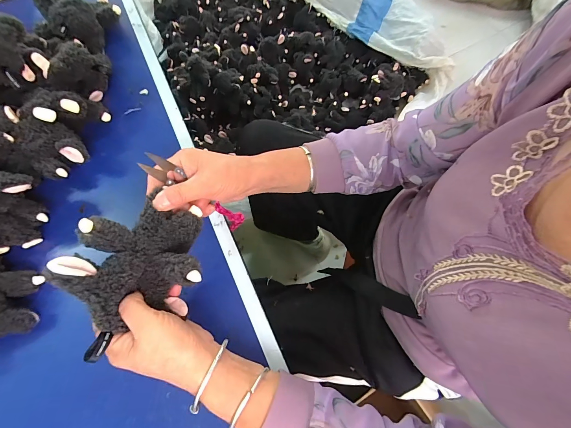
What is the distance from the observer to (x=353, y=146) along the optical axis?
37.6 cm

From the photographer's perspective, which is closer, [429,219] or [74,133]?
[429,219]

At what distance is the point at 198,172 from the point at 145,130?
212 millimetres

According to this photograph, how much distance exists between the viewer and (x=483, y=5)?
1.172 meters

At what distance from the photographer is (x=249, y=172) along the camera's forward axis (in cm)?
32.8

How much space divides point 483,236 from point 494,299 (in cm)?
5.4

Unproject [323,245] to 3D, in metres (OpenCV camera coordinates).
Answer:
(0.120, 0.098, 0.863)

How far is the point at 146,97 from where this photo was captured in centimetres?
46.4

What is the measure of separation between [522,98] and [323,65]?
955 mm

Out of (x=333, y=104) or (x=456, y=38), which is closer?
(x=333, y=104)

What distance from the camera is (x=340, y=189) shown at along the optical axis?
1.324 feet

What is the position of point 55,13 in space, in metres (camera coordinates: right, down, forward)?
(-0.363, -0.316, 0.434)

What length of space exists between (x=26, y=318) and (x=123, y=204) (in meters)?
0.179

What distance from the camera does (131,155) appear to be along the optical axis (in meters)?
0.434

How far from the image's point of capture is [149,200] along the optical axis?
0.296 meters

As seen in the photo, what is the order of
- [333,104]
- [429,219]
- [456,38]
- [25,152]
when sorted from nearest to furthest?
[429,219] < [25,152] < [333,104] < [456,38]

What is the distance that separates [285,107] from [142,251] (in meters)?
0.885

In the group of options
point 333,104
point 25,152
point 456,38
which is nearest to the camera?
point 25,152

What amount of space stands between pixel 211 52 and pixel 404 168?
0.899m

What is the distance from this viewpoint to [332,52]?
1.044 metres

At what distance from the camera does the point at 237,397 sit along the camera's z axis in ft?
0.854

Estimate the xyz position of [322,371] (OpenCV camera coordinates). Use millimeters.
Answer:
(58, 246, 431)
